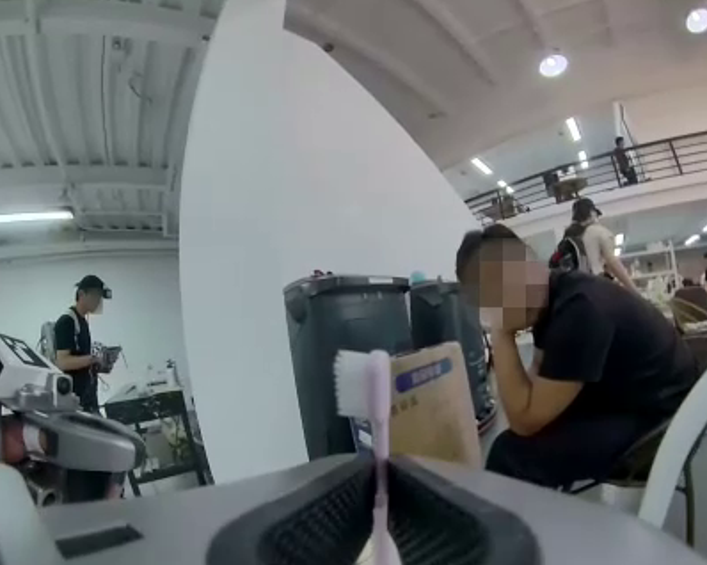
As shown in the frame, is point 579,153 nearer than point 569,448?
No

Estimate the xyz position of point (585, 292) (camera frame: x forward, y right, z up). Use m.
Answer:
(0.432, 0.470, -0.006)

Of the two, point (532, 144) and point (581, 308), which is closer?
point (581, 308)

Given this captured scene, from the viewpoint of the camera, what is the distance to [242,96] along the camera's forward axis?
0.719 m

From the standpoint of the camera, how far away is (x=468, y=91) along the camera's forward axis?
467.5cm

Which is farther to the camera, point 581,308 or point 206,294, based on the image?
point 206,294

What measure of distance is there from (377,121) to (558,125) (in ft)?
15.116

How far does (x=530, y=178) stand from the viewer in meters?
4.982

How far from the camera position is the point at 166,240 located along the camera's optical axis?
347.7 centimetres

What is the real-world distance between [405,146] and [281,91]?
7.879ft

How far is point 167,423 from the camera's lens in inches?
71.45

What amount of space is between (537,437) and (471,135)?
237.60 inches

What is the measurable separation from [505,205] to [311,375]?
592.7 centimetres

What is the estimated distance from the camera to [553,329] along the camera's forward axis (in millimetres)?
475

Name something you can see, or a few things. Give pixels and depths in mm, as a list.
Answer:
- pink toothbrush (381, 478): 91 mm

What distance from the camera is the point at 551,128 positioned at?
4.469 meters

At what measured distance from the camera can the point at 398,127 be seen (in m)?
2.905

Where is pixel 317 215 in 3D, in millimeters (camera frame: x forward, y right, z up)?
(1939, -264, 481)
